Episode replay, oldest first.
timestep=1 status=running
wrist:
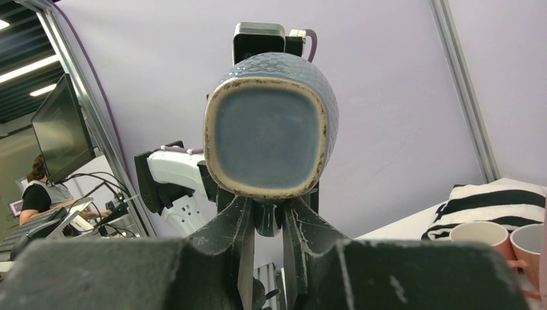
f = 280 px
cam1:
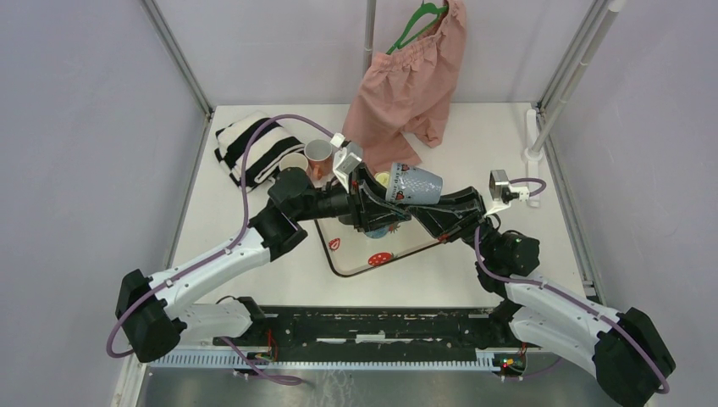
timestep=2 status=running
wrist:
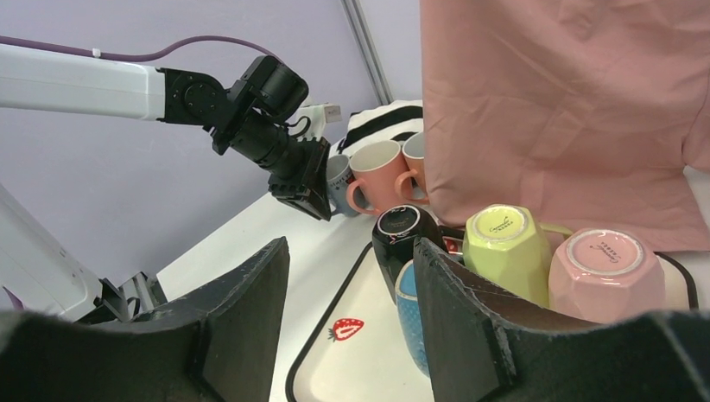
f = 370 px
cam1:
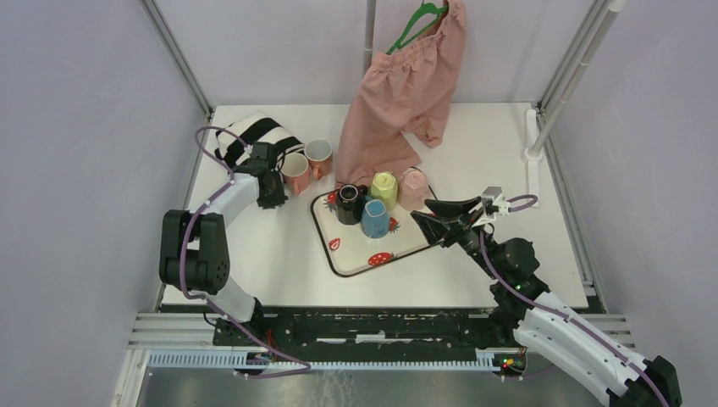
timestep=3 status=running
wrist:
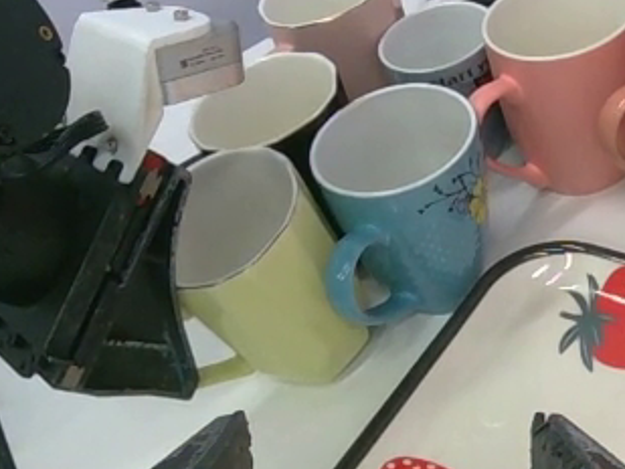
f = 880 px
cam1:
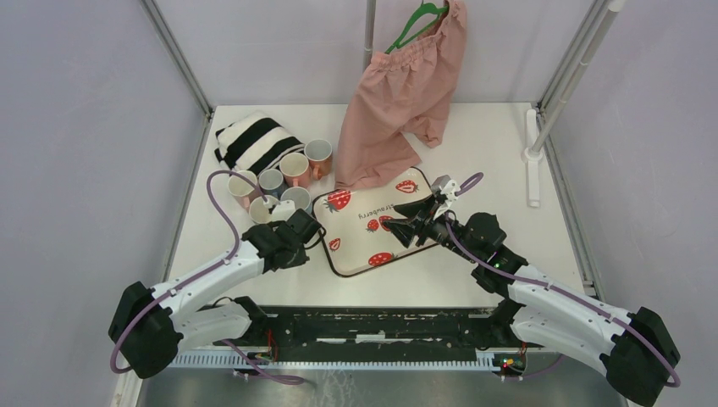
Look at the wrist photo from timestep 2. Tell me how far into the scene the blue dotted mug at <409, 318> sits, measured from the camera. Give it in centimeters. I'd say 32.5 cm.
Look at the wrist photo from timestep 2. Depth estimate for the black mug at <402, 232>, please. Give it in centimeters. Somewhere near 37.5 cm.
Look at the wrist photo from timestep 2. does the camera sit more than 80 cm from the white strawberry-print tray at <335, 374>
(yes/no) no
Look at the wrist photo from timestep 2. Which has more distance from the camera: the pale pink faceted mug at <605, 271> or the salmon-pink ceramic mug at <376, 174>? The salmon-pink ceramic mug sits farther back.
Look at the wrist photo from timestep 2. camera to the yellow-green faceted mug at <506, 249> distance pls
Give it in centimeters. Depth: 31.4 cm.
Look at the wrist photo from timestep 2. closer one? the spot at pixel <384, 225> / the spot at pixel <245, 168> Going with the spot at pixel <384, 225>.
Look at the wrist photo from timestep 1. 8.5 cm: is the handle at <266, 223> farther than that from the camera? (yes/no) yes
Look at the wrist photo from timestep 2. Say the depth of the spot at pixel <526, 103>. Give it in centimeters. Estimated at 37.7 cm.
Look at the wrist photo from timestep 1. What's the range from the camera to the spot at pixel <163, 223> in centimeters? It's about 80.3 cm away.
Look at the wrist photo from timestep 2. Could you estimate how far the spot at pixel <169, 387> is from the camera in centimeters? Estimated at 5.7 cm.
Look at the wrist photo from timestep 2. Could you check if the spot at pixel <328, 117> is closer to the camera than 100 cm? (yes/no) yes
